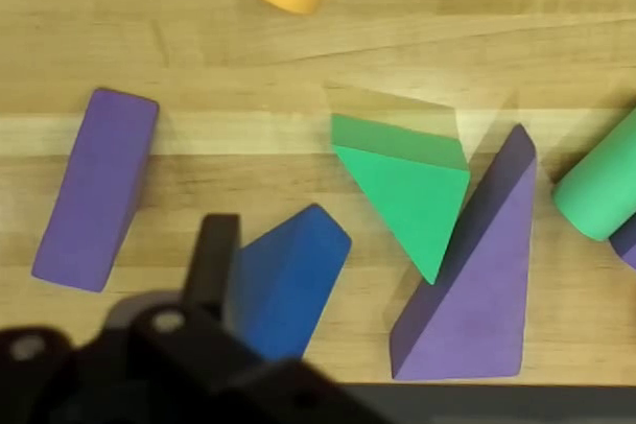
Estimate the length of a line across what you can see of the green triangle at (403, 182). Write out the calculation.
True size ≈ 5.9 cm
Opposite edges: (372, 205), (460, 143)
Apparent size = √((460 − 372)² + (205 − 143)²) = 108 px
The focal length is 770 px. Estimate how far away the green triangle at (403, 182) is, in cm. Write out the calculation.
Depth = focal length × true size ÷ apparent size = 770 × 5.9 ÷ 108 = 42.1 cm
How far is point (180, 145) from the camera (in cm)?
43.0
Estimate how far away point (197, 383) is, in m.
0.098
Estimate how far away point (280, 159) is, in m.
0.432
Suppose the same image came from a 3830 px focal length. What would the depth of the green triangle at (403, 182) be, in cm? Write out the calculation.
Depth = focal length × true size ÷ apparent size = 3830 × 5.9 ÷ 108 = 209.2 cm
